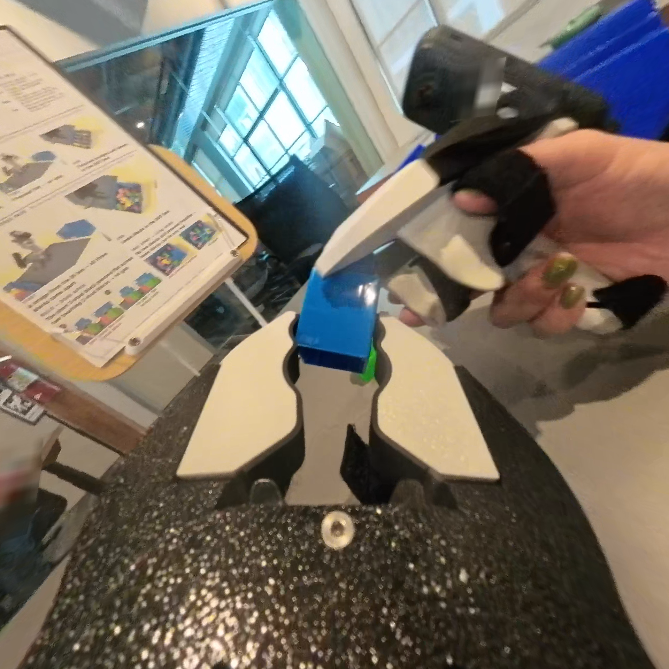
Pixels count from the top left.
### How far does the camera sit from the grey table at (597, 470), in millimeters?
About 135 mm from the camera.

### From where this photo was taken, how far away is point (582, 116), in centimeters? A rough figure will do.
Its depth is about 13 cm.

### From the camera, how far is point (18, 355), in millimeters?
The depth is 1738 mm.

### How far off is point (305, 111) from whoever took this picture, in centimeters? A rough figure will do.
Depth: 432 cm.

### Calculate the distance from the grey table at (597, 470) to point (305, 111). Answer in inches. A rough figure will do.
Close to 216 in.

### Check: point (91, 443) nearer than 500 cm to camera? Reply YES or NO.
YES.

